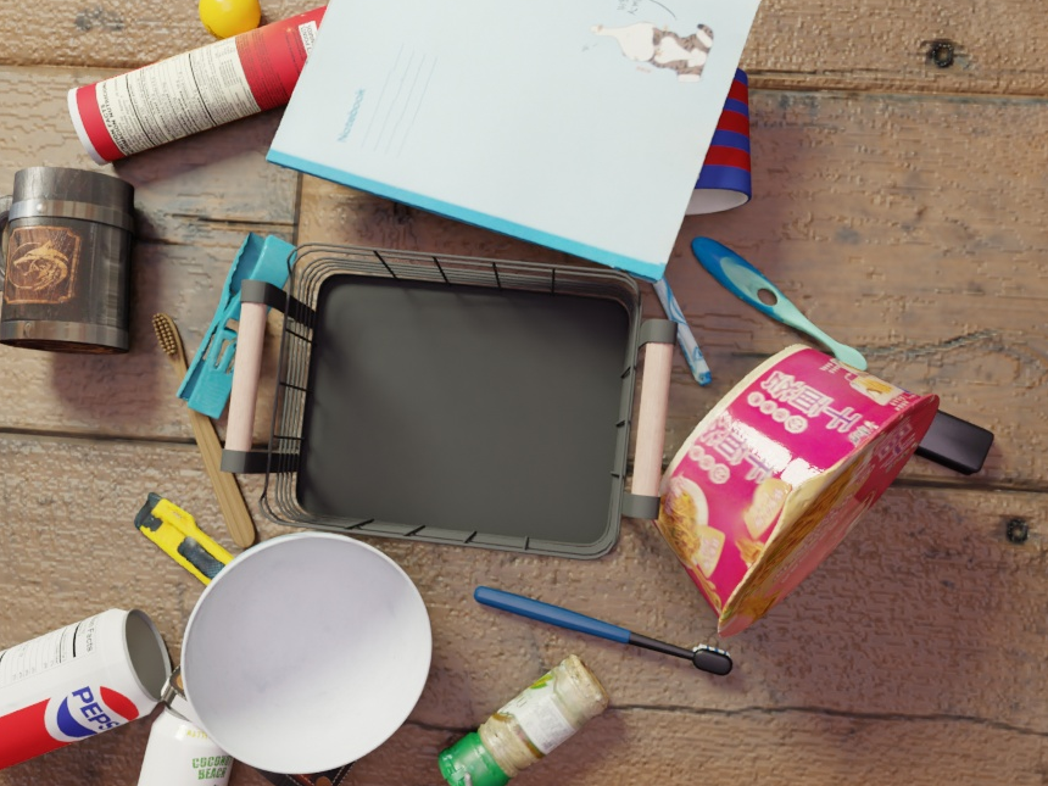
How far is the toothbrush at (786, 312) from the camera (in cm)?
71.1
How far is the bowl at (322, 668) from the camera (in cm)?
67.6
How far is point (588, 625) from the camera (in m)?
0.703
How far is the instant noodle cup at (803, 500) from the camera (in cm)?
63.9
